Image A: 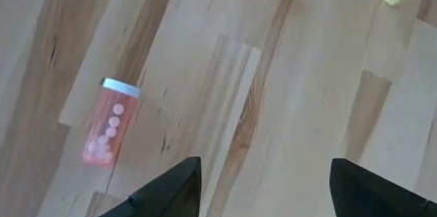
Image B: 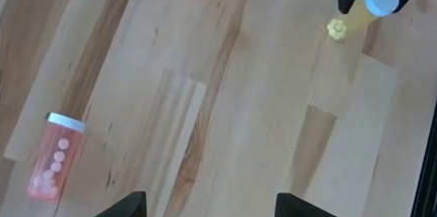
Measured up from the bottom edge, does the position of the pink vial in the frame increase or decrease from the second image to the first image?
increase
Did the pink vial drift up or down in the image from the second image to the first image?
up
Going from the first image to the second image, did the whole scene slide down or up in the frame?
down
